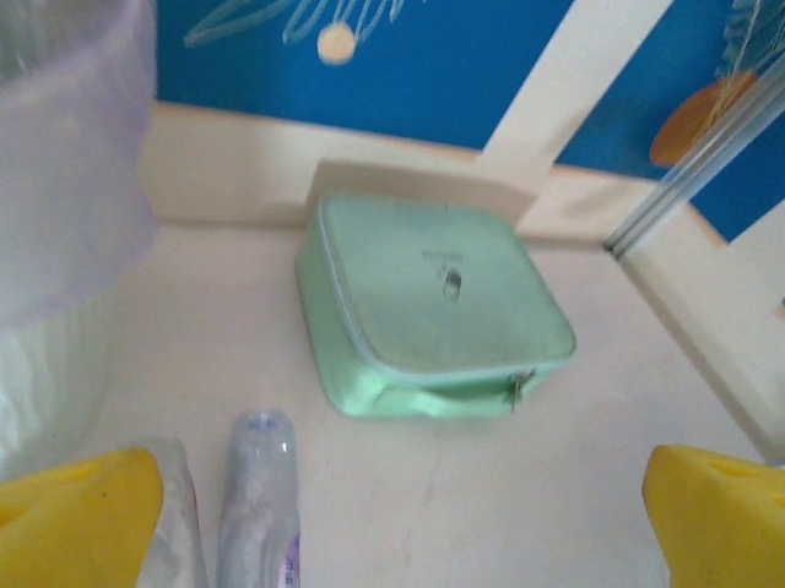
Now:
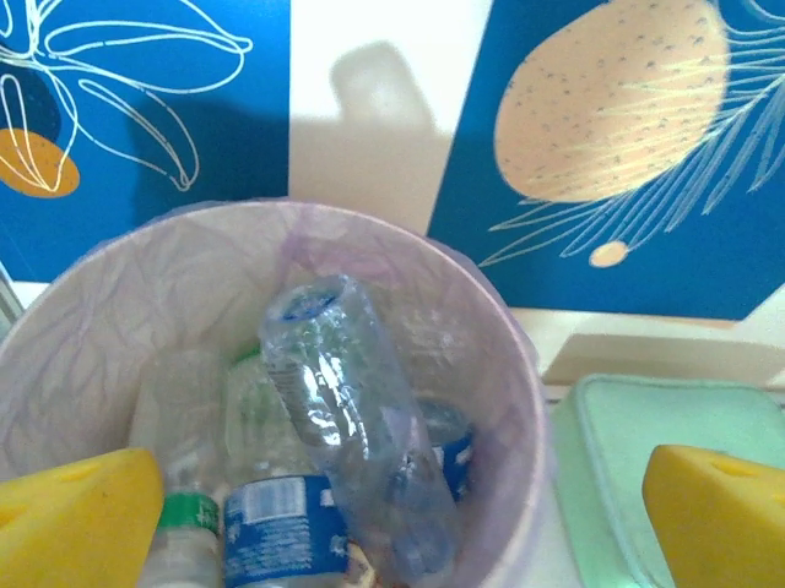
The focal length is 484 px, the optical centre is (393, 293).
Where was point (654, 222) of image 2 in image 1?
[376, 1]
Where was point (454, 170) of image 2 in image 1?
out of view
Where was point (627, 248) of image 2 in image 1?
[355, 36]
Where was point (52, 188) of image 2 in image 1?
out of view
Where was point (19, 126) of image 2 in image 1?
out of view
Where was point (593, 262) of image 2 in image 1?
[322, 55]
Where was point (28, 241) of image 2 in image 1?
out of view
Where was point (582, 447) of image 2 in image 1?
[320, 255]
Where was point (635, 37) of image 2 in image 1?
out of view
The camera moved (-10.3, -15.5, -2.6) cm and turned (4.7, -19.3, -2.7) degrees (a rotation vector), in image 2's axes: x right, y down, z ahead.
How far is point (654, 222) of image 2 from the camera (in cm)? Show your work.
Same point in image 1: (376, 1)
Lens distortion: small
With the camera's turn undone = (376, 1) rotated by (-4.7, 19.3, 2.7) degrees = (554, 43)
Shift in y = 43 − 222 = -179 px
Pixels from centre = 43 − 293 = -250 px
Depth = (focal length × move down − pixels from centre × move ahead) ÷ shift = (484 × (-15.5) − (-250) × (-2.6)) ÷ (-179) = (-7502 − 650) ÷ (-179) = -8152 ÷ (-179) = 45.5 cm
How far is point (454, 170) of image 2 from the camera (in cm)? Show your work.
Same point in image 1: out of view, so can't triangulate
Depth by eye ≈ 39.0 cm
